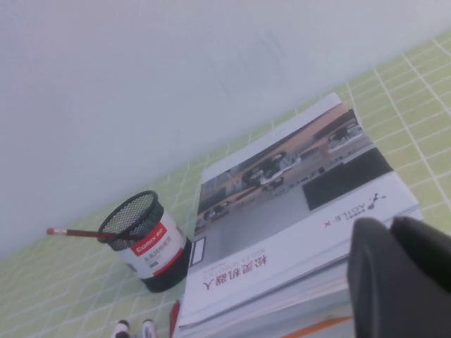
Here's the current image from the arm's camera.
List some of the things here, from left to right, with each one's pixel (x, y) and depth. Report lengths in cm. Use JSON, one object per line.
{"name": "red pencil", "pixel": [49, 231], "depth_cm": 44.5}
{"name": "black mesh pen holder", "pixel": [139, 214], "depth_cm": 51.7}

